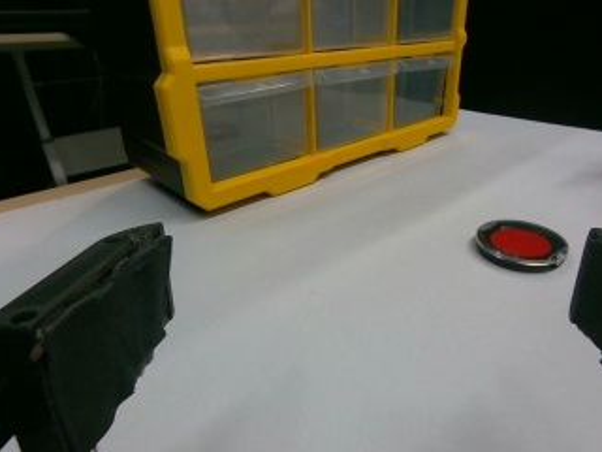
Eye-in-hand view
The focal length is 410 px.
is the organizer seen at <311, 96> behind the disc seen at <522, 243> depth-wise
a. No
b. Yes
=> b
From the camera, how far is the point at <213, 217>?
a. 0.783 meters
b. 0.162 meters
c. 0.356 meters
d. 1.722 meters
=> c
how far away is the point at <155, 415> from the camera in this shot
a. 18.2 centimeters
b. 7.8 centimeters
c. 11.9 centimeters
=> a
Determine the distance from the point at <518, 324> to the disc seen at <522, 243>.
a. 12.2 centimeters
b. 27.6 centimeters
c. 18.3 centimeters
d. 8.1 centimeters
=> d
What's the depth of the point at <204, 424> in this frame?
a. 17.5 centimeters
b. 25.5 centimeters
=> a
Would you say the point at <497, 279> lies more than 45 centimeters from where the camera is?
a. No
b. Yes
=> a
